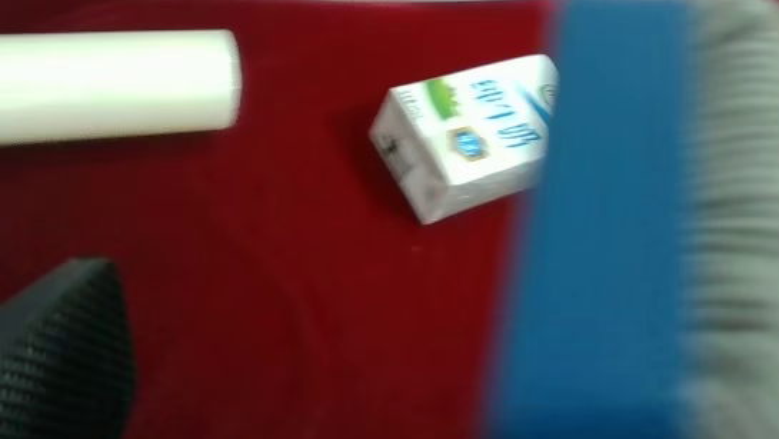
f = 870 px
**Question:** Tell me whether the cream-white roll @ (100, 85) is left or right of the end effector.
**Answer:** left

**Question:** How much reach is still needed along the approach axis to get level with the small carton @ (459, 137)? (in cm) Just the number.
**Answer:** 30.5

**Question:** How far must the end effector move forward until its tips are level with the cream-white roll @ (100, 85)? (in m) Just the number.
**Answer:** 0.266

